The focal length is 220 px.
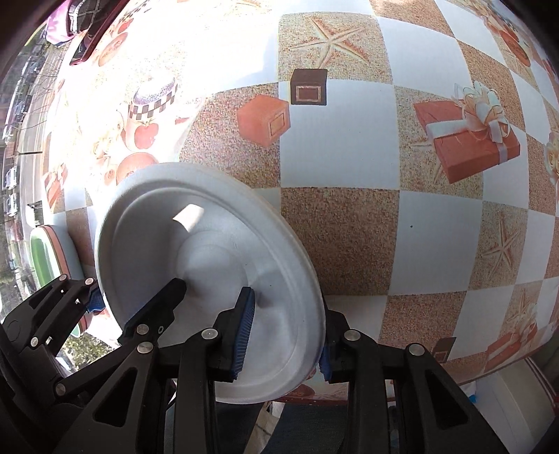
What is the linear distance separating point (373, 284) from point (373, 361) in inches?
2.75

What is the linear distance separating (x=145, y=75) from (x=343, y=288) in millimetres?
230

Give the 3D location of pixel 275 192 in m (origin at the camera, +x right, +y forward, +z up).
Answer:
(-0.003, 0.120, 0.024)

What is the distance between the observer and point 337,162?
0.11 metres

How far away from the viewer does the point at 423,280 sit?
11.4cm

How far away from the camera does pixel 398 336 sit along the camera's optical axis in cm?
12.7

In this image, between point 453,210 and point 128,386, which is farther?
point 453,210

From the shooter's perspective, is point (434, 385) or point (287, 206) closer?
point (434, 385)

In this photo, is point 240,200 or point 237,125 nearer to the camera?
point 240,200

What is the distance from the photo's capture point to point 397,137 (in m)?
0.10

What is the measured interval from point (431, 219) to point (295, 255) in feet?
0.29

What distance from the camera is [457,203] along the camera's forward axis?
0.10 meters

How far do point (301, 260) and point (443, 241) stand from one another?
0.317 ft

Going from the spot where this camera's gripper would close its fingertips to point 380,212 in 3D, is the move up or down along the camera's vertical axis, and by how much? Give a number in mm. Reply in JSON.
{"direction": "up", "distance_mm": 49}

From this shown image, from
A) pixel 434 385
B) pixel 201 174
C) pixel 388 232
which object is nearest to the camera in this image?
pixel 434 385

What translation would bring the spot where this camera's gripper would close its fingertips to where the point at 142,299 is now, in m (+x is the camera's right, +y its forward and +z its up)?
(-0.105, 0.001, -0.012)

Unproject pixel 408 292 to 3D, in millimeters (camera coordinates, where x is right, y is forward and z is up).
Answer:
(84, 118, -38)

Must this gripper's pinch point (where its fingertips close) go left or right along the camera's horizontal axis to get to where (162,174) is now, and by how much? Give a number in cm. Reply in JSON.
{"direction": "left", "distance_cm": 5.5}

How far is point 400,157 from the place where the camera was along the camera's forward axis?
3.94 inches

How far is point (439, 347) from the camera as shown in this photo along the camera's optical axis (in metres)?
0.12

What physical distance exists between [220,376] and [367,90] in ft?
0.51

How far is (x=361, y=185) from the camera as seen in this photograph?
0.11m

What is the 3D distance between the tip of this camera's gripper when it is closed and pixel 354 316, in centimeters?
5.1

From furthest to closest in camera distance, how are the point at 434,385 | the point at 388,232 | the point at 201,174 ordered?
the point at 388,232
the point at 201,174
the point at 434,385

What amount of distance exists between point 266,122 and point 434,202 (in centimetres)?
10.9

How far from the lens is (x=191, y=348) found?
0.225 ft

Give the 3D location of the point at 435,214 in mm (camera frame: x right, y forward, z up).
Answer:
(93, 103, 12)
